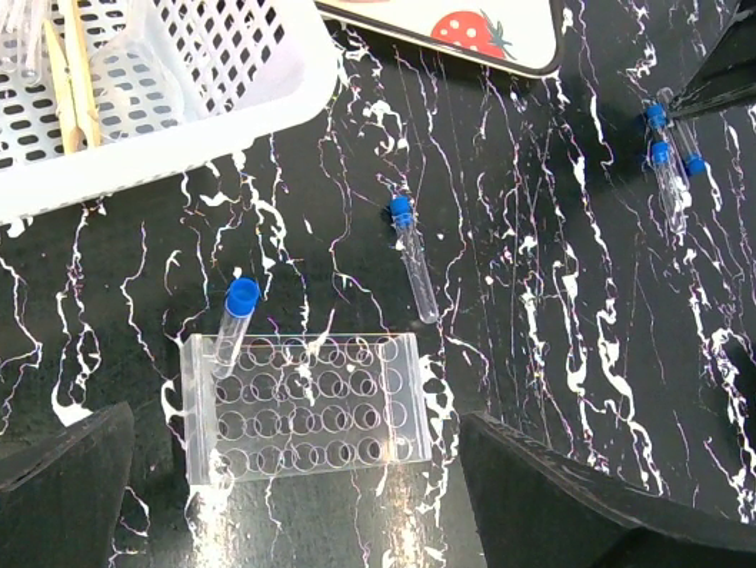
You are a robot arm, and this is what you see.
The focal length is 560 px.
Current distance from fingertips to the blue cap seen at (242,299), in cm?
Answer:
9.8 cm away.
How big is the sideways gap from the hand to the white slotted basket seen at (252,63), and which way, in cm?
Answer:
From here, 2.8 cm left.
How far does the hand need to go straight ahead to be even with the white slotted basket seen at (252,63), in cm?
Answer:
22.2 cm forward.
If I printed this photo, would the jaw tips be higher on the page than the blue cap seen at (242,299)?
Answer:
No.
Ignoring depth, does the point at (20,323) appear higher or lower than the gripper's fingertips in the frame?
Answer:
The point at (20,323) is higher in the frame.
